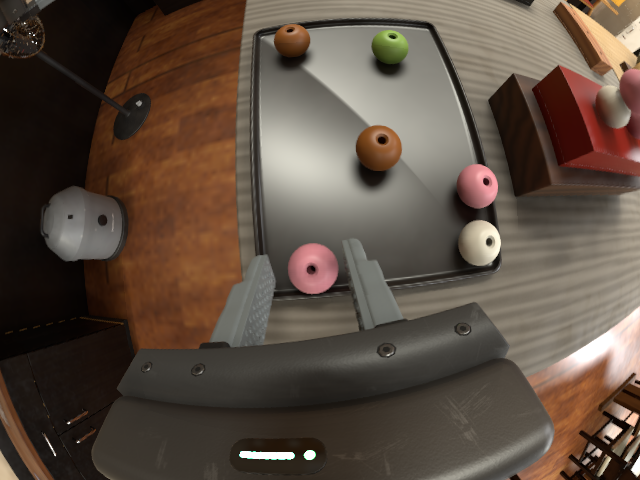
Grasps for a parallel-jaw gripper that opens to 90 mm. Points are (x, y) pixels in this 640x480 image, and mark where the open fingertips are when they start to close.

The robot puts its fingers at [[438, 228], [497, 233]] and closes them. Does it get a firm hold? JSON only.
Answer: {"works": true}

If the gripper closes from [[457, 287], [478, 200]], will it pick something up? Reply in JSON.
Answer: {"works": false, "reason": "blocked"}

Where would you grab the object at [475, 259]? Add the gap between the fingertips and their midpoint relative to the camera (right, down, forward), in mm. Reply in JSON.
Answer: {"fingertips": [[426, 238], [506, 239]], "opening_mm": 75, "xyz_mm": [113, -1, 167]}

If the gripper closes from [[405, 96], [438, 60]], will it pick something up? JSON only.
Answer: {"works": false, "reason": "misses"}

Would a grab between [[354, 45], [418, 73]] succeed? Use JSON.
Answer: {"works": true}

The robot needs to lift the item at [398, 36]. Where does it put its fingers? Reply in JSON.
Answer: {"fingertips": [[358, 47], [416, 64]]}

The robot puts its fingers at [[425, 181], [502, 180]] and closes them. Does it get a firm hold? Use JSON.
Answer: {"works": true}

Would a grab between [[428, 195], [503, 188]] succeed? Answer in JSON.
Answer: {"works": true}

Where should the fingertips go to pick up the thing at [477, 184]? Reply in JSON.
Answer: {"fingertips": [[426, 181], [504, 195]]}

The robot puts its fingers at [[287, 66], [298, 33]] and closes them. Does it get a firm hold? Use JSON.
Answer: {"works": true}

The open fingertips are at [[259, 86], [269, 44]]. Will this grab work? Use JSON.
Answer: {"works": false, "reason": "slips"}

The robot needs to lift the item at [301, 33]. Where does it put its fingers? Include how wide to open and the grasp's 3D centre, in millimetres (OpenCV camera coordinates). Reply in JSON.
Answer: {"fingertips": [[269, 47], [319, 48]], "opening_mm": 46, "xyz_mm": [-24, -175, 182]}

